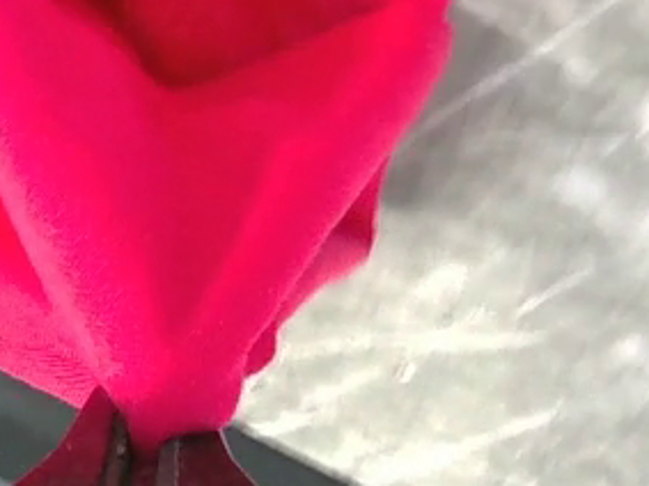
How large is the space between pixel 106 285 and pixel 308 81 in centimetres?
11.9

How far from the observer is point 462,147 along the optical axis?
29.6cm

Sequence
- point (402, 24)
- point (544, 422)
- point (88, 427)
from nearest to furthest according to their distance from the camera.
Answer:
point (88, 427)
point (402, 24)
point (544, 422)

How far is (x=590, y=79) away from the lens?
0.905 feet

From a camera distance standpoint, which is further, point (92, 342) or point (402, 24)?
point (402, 24)

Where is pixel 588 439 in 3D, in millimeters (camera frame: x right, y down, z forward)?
(100, 76, 361)

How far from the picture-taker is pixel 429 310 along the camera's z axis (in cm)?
33.8

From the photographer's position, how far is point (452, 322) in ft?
1.111

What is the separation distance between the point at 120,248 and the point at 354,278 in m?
0.200

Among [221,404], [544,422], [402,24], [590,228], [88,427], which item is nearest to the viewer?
[88,427]

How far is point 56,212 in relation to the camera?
139 mm

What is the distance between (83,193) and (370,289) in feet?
0.670

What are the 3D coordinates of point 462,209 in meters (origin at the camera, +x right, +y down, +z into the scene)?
(0.044, -0.011, 0.310)

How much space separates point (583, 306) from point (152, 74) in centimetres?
16.6

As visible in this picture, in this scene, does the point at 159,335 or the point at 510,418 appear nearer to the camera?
the point at 159,335

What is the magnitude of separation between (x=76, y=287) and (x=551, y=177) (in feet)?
0.641

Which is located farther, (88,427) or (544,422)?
(544,422)

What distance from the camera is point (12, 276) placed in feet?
0.478

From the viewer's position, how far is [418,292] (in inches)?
13.11

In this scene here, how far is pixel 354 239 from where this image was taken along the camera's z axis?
282mm

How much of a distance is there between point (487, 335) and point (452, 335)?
0.040 ft

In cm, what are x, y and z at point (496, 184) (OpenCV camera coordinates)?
(5.4, -1.8, 30.1)

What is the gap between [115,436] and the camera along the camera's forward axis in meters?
0.109
